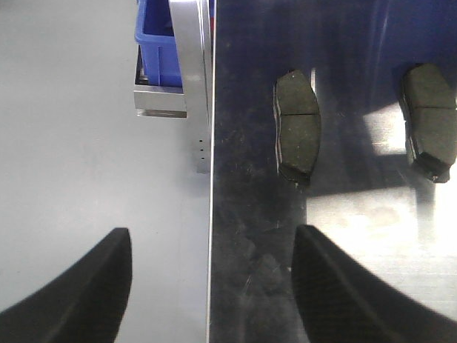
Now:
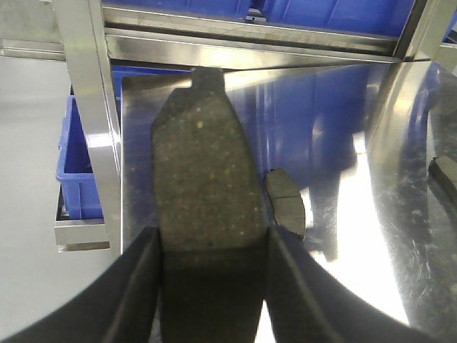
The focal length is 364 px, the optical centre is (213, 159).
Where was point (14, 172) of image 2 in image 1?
[93, 23]
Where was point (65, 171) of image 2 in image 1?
[144, 31]
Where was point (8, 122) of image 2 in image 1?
out of view
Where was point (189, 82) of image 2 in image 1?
out of view
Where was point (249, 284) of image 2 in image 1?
moved
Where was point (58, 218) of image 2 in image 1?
[137, 82]
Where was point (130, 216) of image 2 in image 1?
[223, 109]
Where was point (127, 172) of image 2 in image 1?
[221, 49]
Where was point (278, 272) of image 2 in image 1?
on the gripper
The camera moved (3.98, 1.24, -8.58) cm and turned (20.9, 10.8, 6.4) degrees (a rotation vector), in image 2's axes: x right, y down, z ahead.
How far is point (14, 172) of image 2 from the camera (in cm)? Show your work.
In image 1: (93, 23)
Lens distortion: small
Corrected for the turn = (93, 23) rotated by (-20.9, -10.8, -6.4) degrees = (13, 175)
Parallax in y = 175 − 172 = 3 px, too small to triangulate
Depth ≈ 161.1 cm
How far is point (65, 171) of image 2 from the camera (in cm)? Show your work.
In image 1: (144, 31)
Lens distortion: small
Corrected for the turn = (144, 31) rotated by (-20.9, -10.8, -6.4) degrees = (68, 178)
Parallax in y = 178 − 171 = 7 px, too small to triangulate
Depth ≈ 84.8 cm
